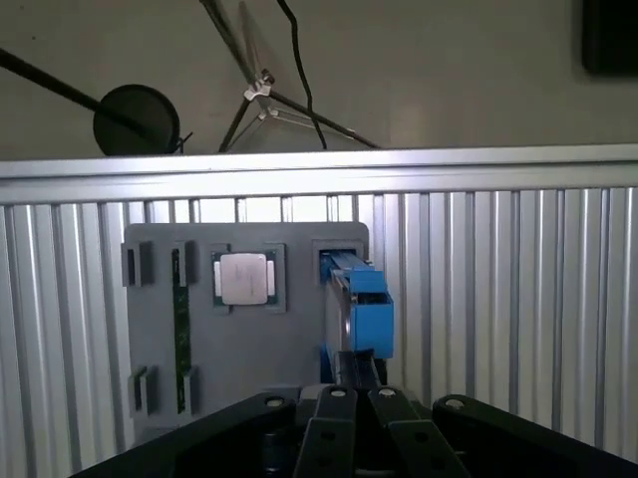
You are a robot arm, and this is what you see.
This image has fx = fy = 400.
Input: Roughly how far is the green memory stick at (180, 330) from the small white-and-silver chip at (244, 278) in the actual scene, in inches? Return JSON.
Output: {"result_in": 2.8}
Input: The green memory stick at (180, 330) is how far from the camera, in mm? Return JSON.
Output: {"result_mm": 326}
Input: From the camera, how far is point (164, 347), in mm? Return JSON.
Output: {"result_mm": 332}
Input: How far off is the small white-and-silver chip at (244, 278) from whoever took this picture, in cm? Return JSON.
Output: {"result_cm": 31.9}
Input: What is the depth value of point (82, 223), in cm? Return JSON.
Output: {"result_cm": 33.4}
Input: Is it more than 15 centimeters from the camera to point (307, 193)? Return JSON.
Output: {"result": true}
